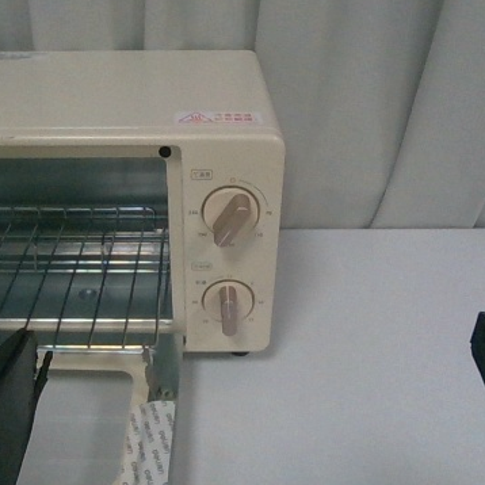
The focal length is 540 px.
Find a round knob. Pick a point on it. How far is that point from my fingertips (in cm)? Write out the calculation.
Where the fingertips would meet: at (232, 332), depth ≈ 10.0 cm
Round knob: at (230, 210), depth ≈ 33.6 cm
Forward = object depth − fingertip depth = 33.6 − 10.0 = 23.6 cm
Right of the fingertips ≈ 1.7 cm
Down from the fingertips ≈ -2.3 cm
Total distance = √(forward² + right² + down²) = √(23.6² + 1.7² + (-2.3)²) = 23.8 cm
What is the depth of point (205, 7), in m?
0.464
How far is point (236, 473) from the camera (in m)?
0.353
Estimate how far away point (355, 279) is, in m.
0.527
